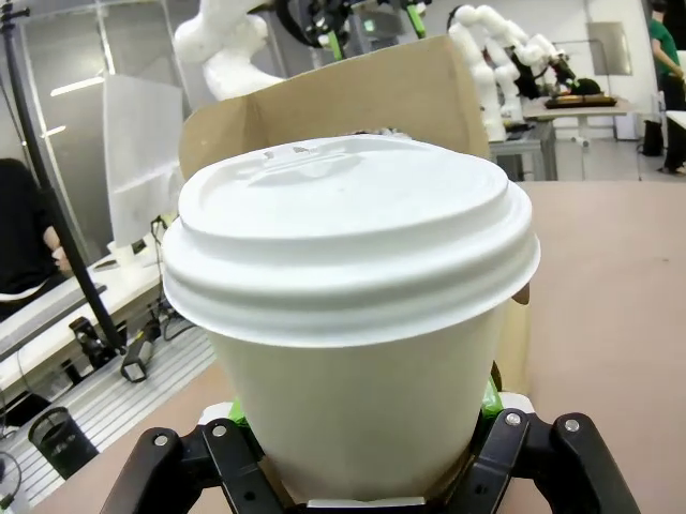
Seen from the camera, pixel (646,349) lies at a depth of 0.232 m.
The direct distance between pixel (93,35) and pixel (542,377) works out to 3.134 m.
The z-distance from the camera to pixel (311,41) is 0.399 m.
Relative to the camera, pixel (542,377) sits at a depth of 0.253 m.
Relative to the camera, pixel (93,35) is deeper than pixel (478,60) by 0.347 m.
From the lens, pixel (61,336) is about 0.677 m away.
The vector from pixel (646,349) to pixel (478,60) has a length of 1.856 m.
